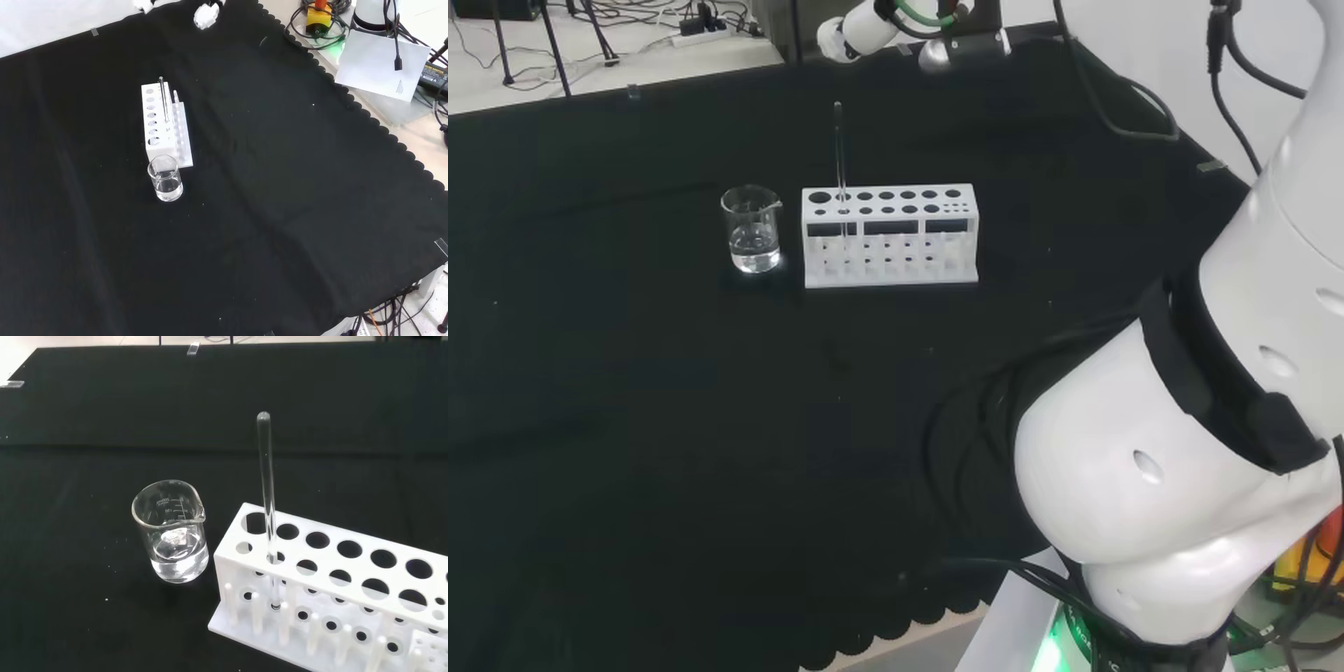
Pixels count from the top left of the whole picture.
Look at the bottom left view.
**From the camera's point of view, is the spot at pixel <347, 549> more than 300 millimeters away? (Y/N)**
Y

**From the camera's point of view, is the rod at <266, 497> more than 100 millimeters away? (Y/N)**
Y

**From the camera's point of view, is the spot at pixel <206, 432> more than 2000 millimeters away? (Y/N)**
N

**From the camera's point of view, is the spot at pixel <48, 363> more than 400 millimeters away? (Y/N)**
Y

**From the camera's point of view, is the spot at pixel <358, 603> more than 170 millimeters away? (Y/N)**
Y

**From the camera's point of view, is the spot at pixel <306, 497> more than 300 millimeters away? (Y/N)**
Y

